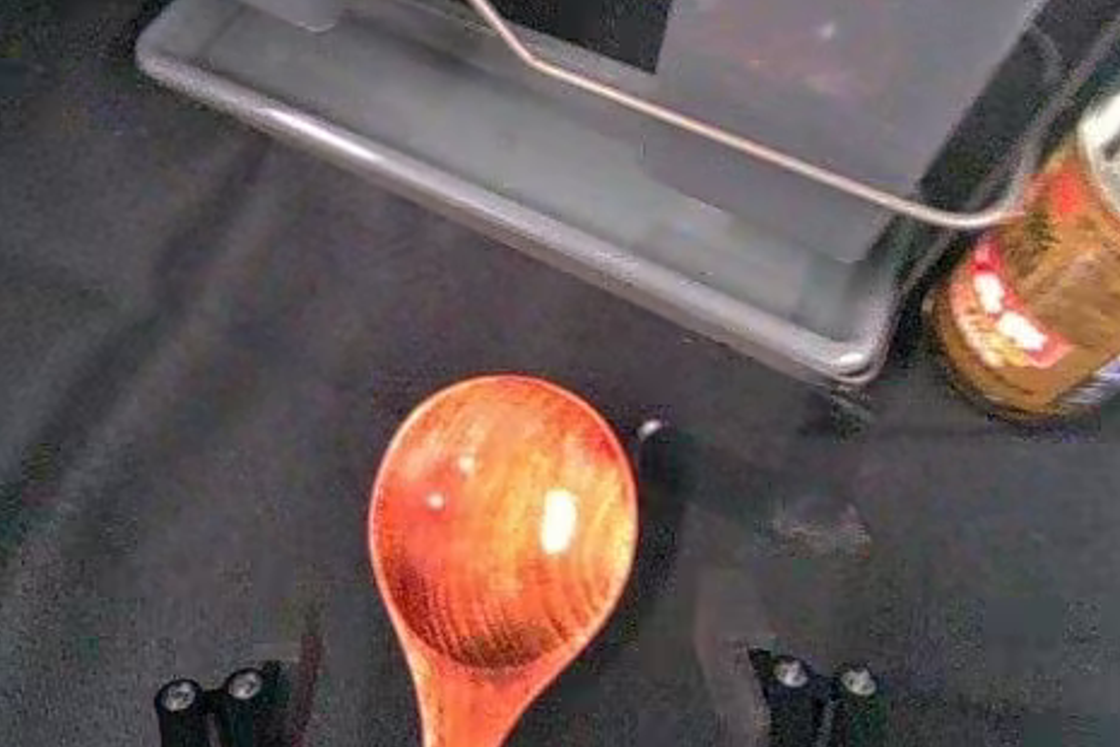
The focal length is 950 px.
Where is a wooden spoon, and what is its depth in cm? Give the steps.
Location: (499, 521)
Endpoints: (385, 605), (631, 556)
Apparent span = √((631 − 385)² + (605 − 556)²) = 251 px
Real span ≈ 5.7 cm
Depth = focal length × real span ÷ apparent span = 950 × 5.7 ÷ 251 = 21.6 cm
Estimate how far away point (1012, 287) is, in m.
0.22
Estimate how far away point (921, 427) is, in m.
0.25
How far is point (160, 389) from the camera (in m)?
0.27
